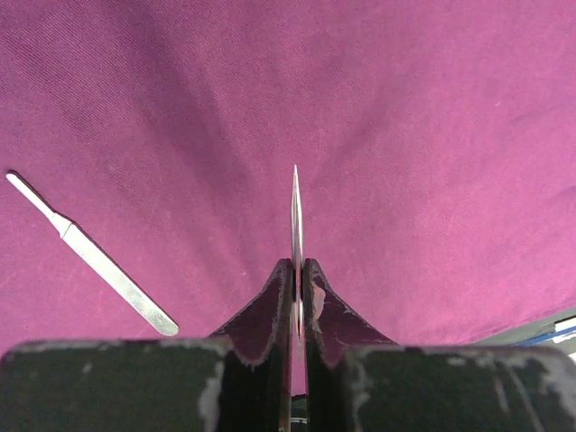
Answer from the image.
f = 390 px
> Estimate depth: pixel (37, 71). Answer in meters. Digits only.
0.13
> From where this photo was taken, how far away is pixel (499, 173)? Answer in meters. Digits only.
0.19
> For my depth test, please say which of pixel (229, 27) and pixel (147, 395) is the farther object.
pixel (229, 27)
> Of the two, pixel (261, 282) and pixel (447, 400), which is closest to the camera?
pixel (447, 400)
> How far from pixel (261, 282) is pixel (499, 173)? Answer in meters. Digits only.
0.14
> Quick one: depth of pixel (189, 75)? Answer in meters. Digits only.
0.13
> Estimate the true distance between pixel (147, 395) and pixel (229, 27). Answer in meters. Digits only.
0.12
